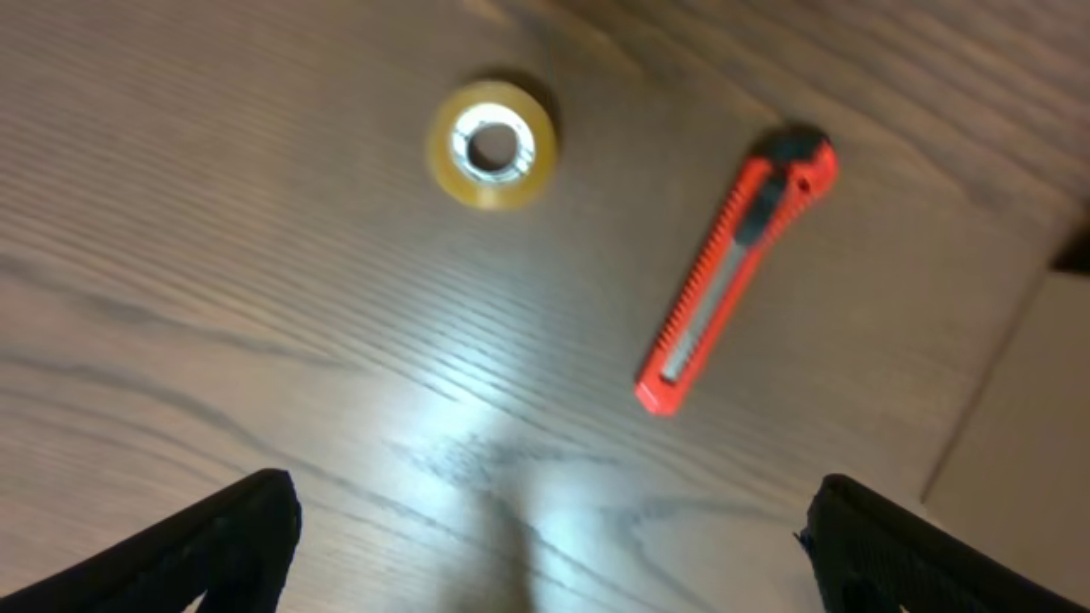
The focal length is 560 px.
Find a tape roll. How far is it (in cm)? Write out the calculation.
Position in the image: (489, 103)
Endpoints: (428, 146), (556, 146)
Size in pixels = 556 - 428 = 128 px
True size ~ 5.7 cm
Distance from the camera = focal length * true size / size in pixels = 560 * 5.7 / 128 = 24.9 cm
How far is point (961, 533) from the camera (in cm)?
27.3
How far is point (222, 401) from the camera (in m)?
0.297
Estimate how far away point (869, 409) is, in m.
0.282
